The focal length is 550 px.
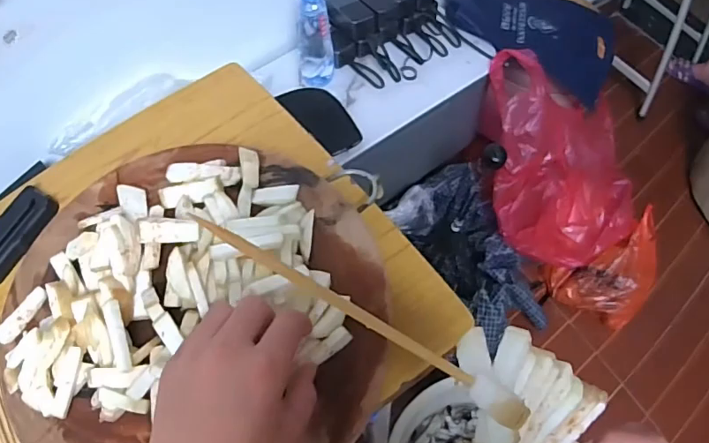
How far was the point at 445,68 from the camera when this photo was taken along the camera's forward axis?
3.569ft

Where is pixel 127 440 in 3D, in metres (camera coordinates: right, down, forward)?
(-0.158, 0.154, 0.338)

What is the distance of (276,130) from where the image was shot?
0.53m

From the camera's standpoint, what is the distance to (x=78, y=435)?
0.34m

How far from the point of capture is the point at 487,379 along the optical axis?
0.671ft

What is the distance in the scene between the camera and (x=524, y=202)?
1091 millimetres

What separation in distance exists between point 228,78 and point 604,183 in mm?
991

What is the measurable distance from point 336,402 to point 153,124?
0.36 m

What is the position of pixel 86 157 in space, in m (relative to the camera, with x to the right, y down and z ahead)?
(-0.282, -0.074, 0.529)

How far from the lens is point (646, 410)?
1153mm

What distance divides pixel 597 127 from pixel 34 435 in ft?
4.34

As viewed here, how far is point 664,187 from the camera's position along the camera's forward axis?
150.4 cm

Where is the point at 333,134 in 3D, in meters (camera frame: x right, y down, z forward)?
(-0.036, -0.158, 0.979)

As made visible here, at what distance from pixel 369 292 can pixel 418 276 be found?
7.0 cm

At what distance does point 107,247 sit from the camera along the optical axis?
1.246 feet

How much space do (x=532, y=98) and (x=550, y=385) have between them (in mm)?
909

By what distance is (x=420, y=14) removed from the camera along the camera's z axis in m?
1.10
